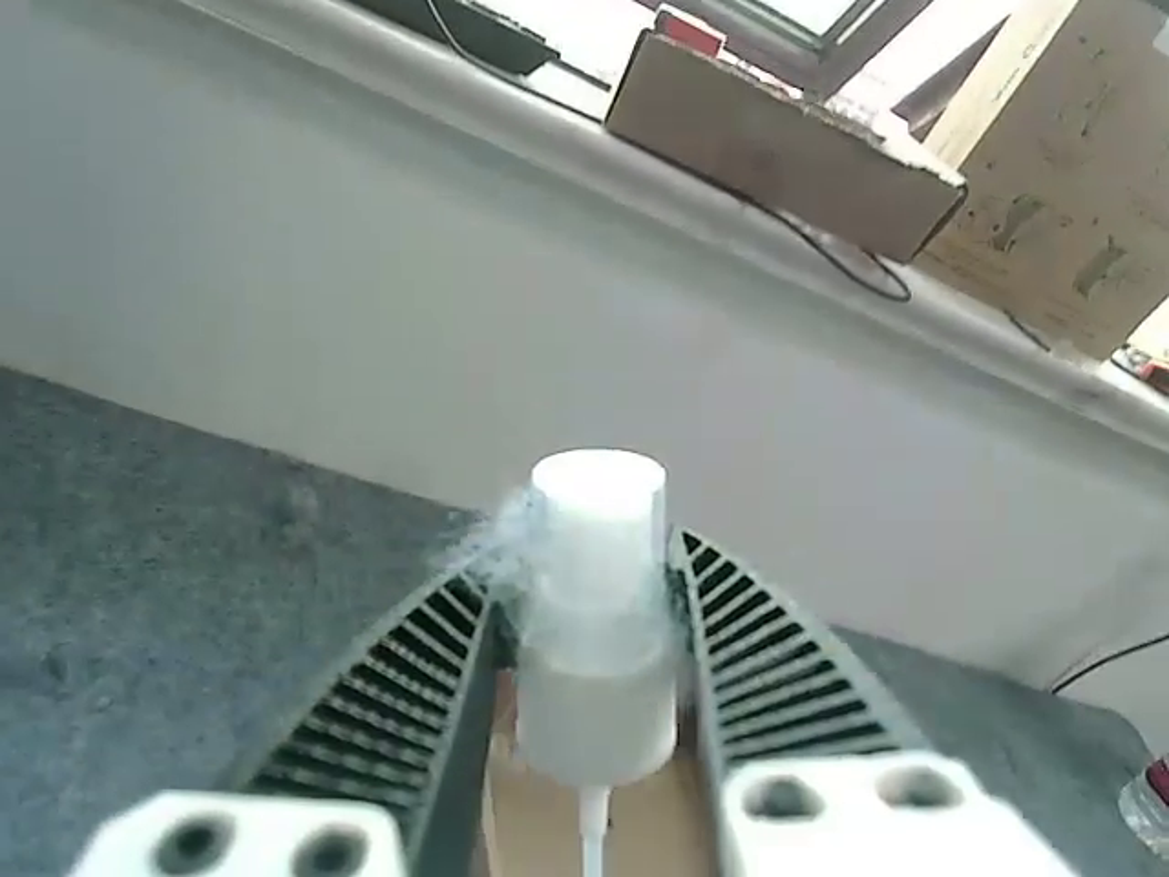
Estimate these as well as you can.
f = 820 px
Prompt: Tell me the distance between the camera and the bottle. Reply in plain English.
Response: Close to 595 mm.

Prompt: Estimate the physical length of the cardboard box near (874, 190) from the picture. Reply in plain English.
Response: My estimate is 174 mm.

